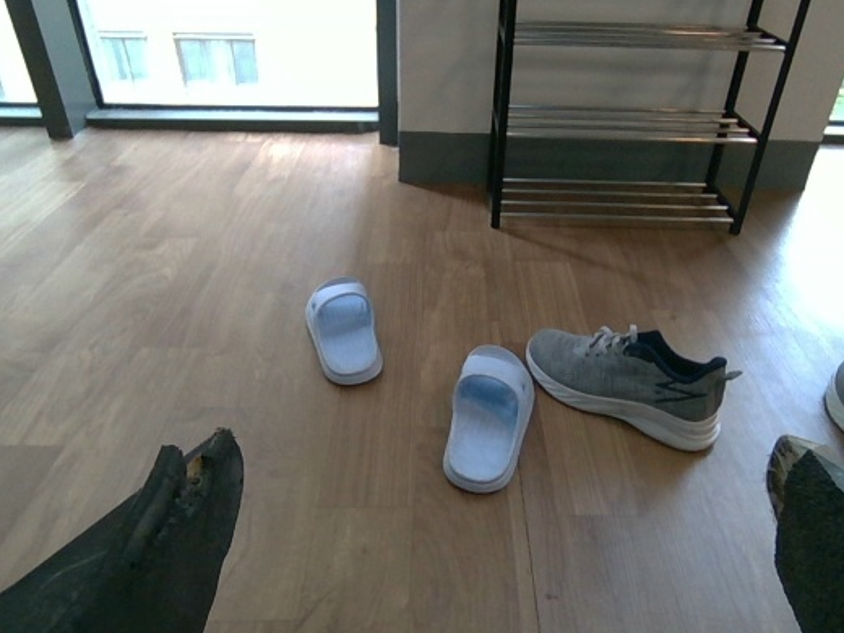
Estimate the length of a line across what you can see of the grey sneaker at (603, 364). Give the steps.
True size ≈ 25.4 cm
Endpoints: (533, 336), (717, 410)
Size in the image = √((717 - 533)² + (410 - 336)²) = 198 px
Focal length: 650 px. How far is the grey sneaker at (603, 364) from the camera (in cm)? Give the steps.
Depth = focal length · true size / size in the image = 650 · 25.4 / 198 = 83.4 cm
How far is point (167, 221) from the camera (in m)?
1.31
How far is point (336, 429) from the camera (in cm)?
79.4
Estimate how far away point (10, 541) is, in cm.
65.1
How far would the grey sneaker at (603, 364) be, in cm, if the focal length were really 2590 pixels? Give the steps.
Depth = focal length · true size / size in the image = 2590 · 25.4 / 198 = 332.3 cm
